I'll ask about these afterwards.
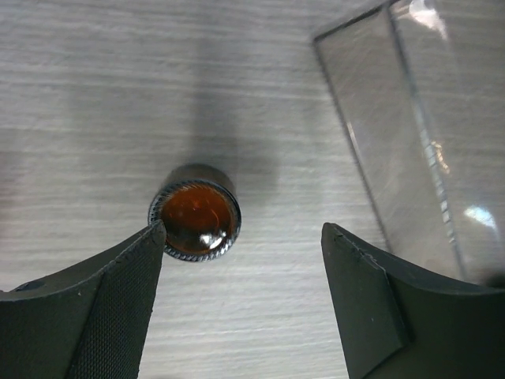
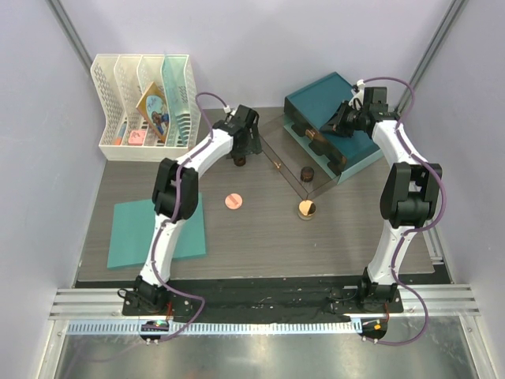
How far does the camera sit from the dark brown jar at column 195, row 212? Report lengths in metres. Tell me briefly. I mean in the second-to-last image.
Looks like 0.156 m.
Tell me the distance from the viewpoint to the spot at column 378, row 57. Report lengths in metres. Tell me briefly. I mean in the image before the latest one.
The depth is 0.175 m.
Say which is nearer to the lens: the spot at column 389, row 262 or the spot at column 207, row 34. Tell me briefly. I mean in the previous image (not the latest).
Looks like the spot at column 389, row 262.
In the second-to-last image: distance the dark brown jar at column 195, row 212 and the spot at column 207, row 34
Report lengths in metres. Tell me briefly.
About 0.091 m apart.
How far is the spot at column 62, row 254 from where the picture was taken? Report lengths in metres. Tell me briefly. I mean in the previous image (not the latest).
The depth is 0.179 m.
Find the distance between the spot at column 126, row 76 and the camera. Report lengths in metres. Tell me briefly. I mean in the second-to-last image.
Approximately 0.157 m.
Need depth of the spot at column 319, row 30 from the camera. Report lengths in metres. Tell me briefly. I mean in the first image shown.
It's 0.166 m away.
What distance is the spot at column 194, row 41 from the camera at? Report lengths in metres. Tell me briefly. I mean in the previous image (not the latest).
It's 0.158 m away.
